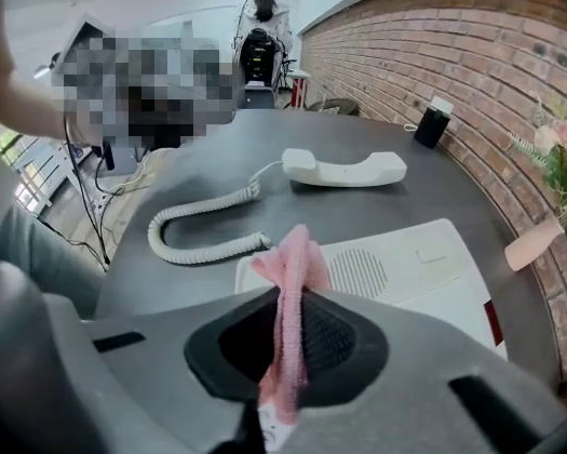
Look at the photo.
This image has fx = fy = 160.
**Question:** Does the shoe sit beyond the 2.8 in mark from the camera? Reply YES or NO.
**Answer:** no shoe in this image

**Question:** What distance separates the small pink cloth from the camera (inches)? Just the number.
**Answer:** 4.1

